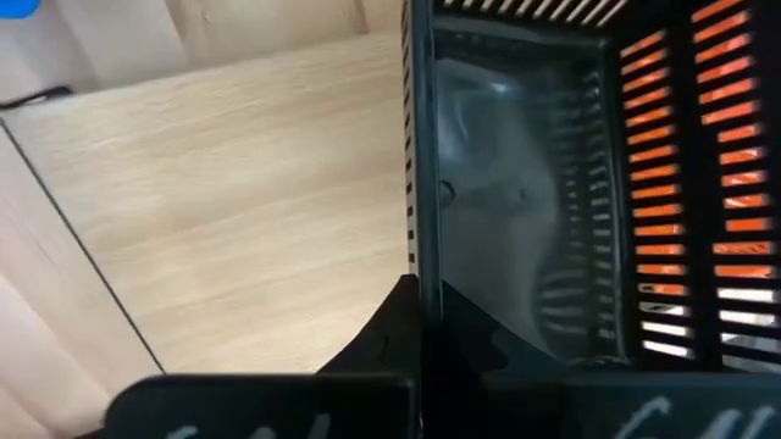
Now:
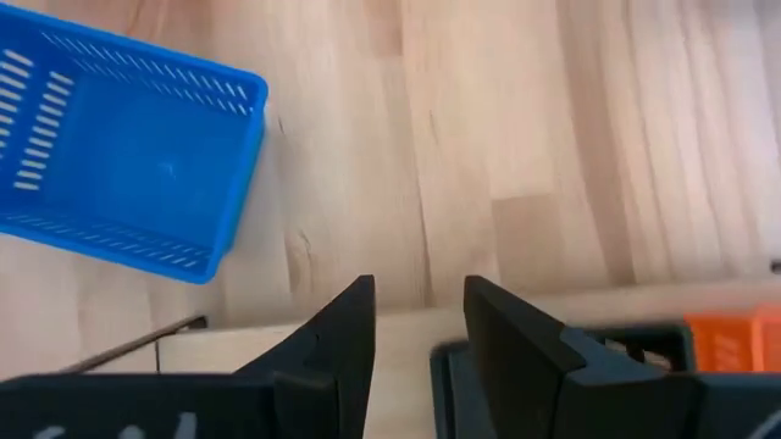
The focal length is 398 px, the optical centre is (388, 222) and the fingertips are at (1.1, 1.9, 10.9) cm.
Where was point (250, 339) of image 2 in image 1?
[142, 99]
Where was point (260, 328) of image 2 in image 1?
[155, 83]
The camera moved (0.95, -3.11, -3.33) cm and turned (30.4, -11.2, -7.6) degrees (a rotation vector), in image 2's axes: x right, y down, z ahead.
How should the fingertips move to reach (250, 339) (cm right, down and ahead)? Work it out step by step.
Same point in image 1: (142, 99)
Lens distortion: small
Corrected for the turn = (142, 99) rotated by (-30.4, 11.2, 7.6) degrees = (248, 294)
Parallax in y = 294 - 339 = -45 px
Pixels from centre = 294 - 222 = 72 px
Depth = (focal length · move down - pixels from centre · move ahead) / parallax = (398 · (-3.11) - 72 · (-3.33)) / (-45) = (-1237.78 - (-239.76)) / (-45) = -998.02 / (-45) = 22.2 cm
Right of the camera = (x - centre x) · depth / focal length = (250 - 388) · 22.2 / 398 = -7.7 cm
Down from the camera = (y - centre y) · depth / focal length = (339 - 222) · 22.2 / 398 = 6.5 cm
Offset = (right, down, depth) - fingertips = (-7.7, 6.5, 22.2) - (1.1, 1.9, 10.9) = (-8.8, 4.6, 11.3) cm
Between the fingers? no
